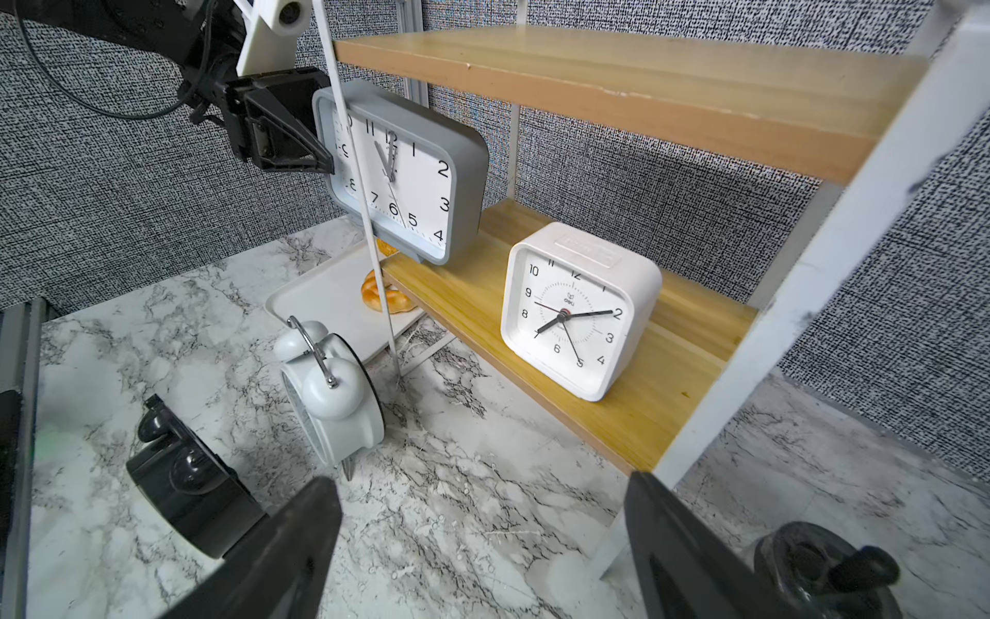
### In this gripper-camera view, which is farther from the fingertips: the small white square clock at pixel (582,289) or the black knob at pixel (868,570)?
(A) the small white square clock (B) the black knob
(B)

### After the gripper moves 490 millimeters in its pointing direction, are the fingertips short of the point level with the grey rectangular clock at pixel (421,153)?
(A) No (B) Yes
(A)

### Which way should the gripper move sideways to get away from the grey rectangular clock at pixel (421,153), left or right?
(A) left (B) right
(B)

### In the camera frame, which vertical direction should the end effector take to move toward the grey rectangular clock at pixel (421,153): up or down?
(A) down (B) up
(B)

